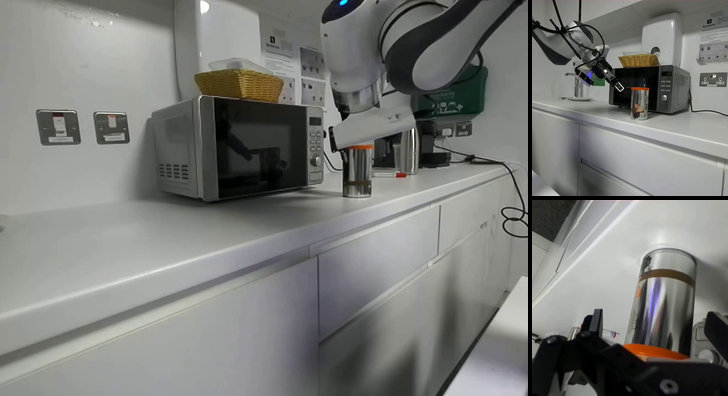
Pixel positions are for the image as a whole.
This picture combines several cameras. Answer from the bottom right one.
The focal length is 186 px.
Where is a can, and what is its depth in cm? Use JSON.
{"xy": [665, 309], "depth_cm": 19.8}
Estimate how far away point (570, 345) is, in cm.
11.4
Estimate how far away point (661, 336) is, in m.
0.187
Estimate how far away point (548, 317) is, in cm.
78.9
